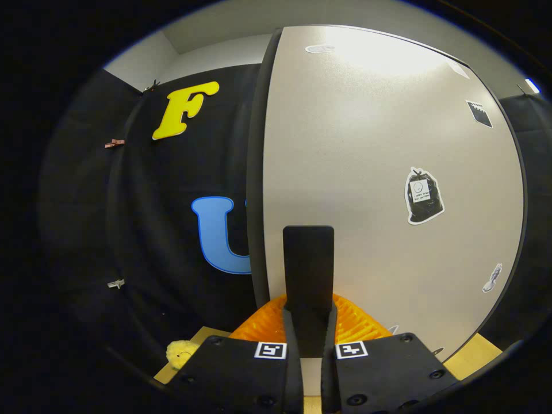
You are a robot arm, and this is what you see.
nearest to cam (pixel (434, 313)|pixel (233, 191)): pixel (434, 313)
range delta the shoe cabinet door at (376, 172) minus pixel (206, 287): -46.9 cm
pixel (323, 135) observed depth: 13.8 cm
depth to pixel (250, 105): 61.9 cm
